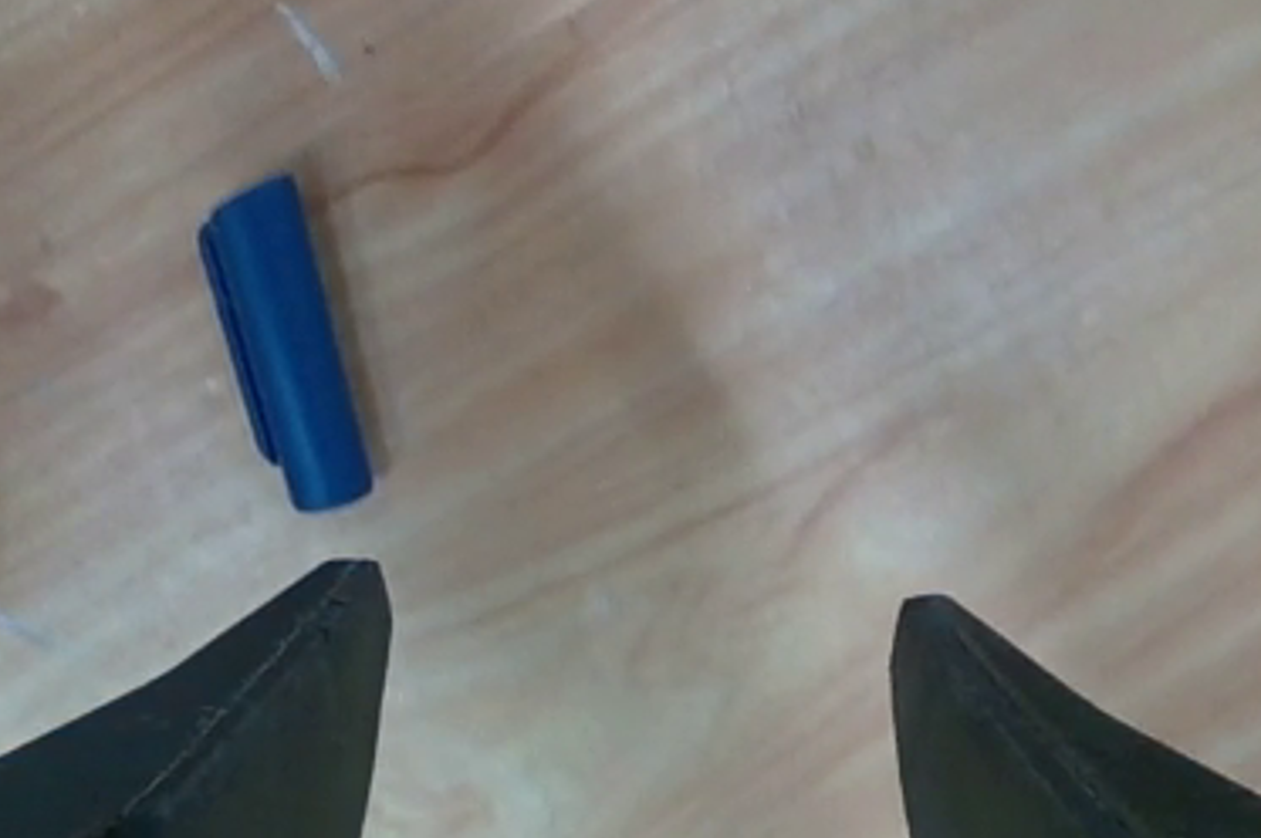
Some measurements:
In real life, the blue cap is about 4.1 cm long.
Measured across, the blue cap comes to 1.4 cm.
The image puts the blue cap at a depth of 17.9 cm.
